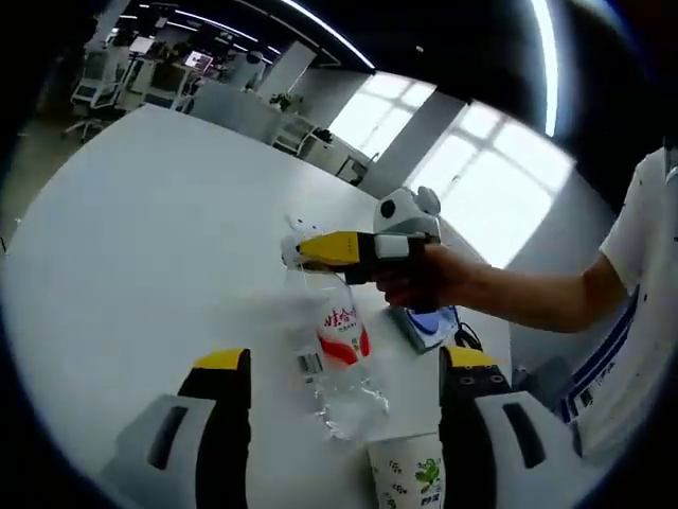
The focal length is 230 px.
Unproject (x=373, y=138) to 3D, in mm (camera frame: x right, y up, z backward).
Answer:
(480, 1939, -3438)

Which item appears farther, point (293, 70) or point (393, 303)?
point (293, 70)

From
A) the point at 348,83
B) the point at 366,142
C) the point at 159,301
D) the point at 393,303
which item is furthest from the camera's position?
the point at 348,83

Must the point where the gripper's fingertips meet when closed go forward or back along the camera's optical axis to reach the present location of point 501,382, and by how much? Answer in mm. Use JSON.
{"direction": "back", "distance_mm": 63}

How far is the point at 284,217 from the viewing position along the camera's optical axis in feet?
1.32

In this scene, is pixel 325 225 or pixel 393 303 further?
pixel 325 225

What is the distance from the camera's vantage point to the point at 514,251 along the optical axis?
1.92 m

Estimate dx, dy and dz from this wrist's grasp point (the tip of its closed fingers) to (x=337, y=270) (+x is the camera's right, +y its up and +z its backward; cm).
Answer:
(-0.4, 3.4, -6.9)

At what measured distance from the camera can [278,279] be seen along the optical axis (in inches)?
10.40

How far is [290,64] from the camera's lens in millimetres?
3935

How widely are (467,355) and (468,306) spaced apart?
0.19 meters

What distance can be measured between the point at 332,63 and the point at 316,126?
11.227ft

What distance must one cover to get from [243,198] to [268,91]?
575.7 cm

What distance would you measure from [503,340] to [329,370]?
100.2 centimetres

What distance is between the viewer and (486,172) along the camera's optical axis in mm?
2196

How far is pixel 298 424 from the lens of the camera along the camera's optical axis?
136mm

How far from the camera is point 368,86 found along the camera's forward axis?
366.4 cm

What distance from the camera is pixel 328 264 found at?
181 mm

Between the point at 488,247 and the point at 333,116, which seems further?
the point at 333,116

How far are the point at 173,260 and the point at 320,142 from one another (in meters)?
3.32

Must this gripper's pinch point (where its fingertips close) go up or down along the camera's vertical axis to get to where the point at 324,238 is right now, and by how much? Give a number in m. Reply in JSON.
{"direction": "up", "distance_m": 0.062}

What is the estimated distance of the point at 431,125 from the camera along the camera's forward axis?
2668 millimetres

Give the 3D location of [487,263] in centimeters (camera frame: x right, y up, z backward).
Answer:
(159.1, -12.6, -212.4)

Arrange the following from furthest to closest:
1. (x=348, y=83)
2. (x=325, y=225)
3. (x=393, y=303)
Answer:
(x=348, y=83) > (x=325, y=225) > (x=393, y=303)

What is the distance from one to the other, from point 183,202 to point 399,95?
4.14 metres

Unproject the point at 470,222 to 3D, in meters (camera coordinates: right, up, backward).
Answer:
(1.471, 0.351, -2.303)

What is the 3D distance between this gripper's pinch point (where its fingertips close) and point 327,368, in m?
0.04
